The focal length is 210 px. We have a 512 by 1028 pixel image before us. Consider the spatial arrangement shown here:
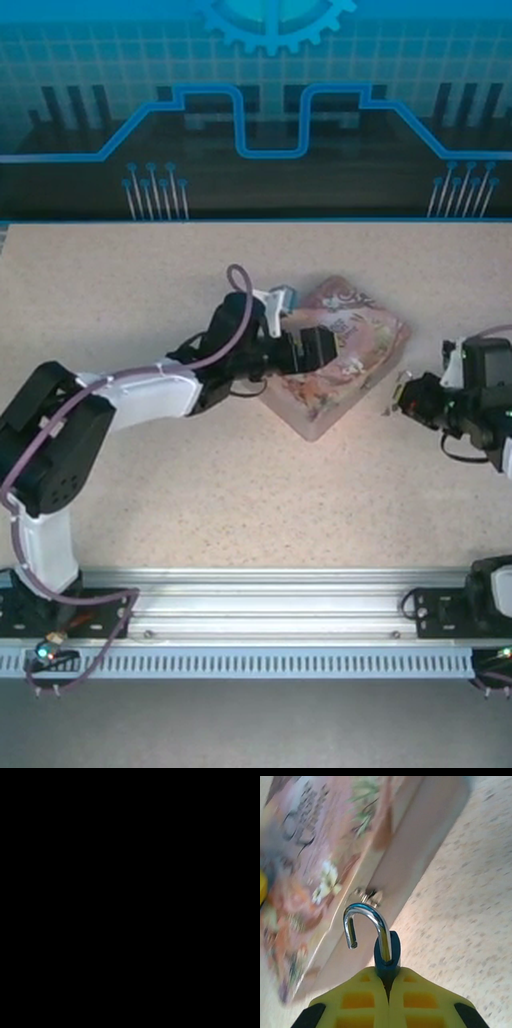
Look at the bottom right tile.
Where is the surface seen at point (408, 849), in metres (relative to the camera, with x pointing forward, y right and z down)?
(0.158, 0.017, -0.040)

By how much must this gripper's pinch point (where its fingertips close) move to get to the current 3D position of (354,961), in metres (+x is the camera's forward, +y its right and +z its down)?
(0.110, -0.033, 0.024)

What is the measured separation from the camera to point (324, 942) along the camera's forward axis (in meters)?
0.15

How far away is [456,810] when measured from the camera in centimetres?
17.5

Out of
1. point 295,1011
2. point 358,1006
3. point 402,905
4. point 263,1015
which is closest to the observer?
point 358,1006

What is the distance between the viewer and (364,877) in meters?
0.14

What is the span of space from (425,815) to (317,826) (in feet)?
0.28

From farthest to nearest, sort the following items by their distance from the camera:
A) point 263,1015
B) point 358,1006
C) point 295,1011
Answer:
point 263,1015, point 295,1011, point 358,1006

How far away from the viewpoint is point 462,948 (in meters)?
0.17

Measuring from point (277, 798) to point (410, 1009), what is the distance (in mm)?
239

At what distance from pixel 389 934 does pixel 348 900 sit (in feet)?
0.23

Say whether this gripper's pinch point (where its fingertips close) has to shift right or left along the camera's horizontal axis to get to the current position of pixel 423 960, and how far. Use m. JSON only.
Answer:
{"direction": "right", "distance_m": 0.034}

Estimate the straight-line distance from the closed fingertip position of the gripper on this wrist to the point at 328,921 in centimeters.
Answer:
7.5

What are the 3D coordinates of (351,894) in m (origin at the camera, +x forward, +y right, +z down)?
(0.143, -0.024, -0.005)

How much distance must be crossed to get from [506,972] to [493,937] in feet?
0.09

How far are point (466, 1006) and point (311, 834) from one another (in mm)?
165

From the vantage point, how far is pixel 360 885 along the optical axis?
0.471ft

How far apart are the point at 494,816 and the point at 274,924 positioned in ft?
0.73

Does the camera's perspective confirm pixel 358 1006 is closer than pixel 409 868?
Yes

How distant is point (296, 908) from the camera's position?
0.18 m

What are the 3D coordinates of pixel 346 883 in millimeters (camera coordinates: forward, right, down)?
(139, -26, -13)

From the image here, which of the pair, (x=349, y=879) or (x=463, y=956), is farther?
(x=463, y=956)

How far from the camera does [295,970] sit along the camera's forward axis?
172 millimetres

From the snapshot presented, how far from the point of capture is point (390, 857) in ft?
0.48

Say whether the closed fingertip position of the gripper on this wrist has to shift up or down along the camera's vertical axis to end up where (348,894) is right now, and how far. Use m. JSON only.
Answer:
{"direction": "up", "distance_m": 0.041}

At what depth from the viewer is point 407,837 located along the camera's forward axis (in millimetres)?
149

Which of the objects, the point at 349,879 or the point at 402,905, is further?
the point at 402,905
